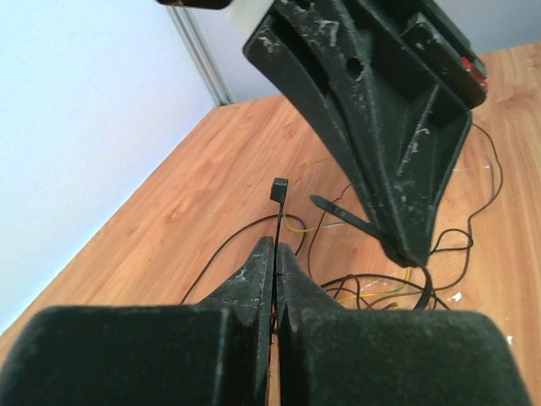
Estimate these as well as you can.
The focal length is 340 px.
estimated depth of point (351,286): 30.1 centimetres.
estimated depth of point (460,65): 14.4 centimetres.
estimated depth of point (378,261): 30.9 centimetres.
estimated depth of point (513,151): 34.6 centimetres.
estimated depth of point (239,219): 44.1 centimetres.
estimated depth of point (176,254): 43.7 centimetres.
